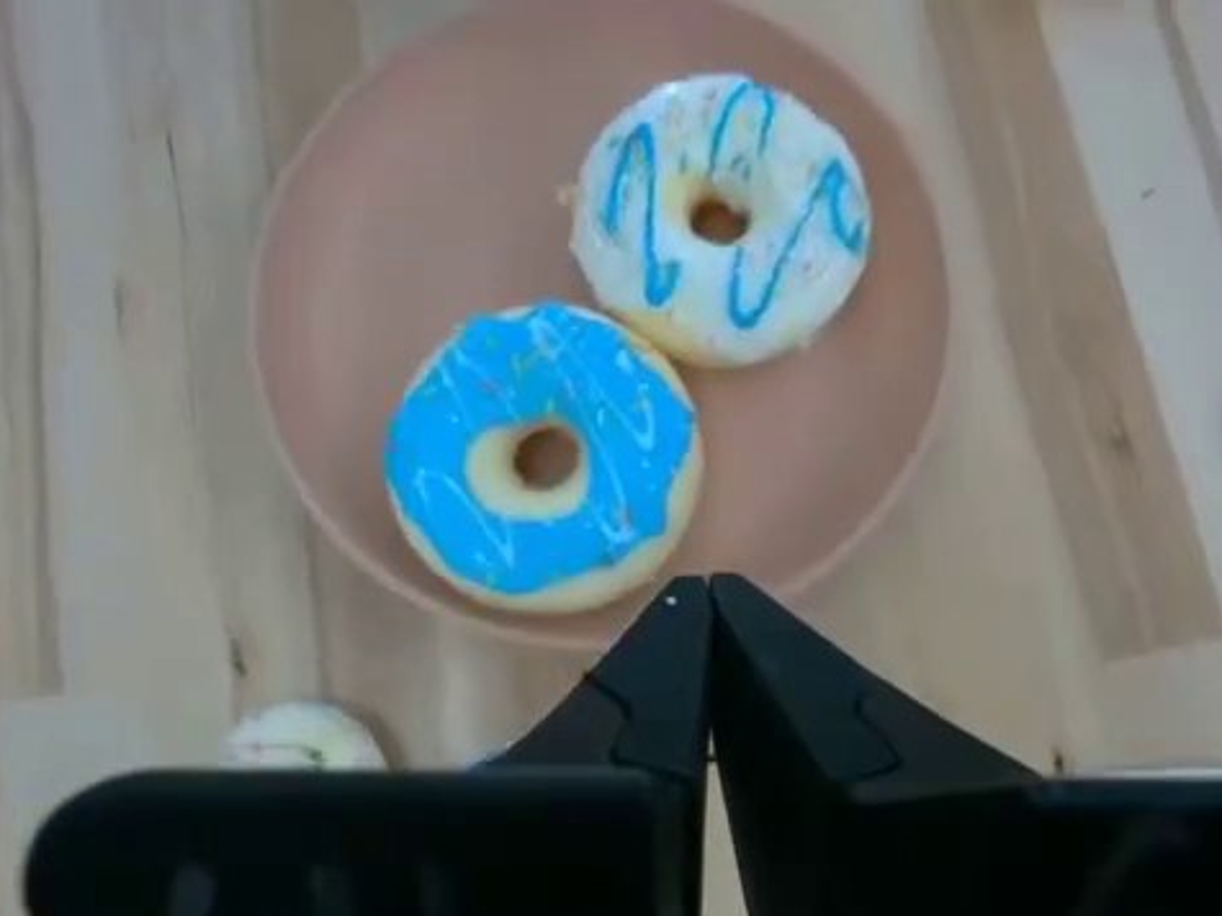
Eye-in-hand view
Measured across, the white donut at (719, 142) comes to 3in.
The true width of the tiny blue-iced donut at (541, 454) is 3in.
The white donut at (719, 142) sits 9in from the camera.
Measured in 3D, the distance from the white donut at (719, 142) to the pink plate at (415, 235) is 4in.
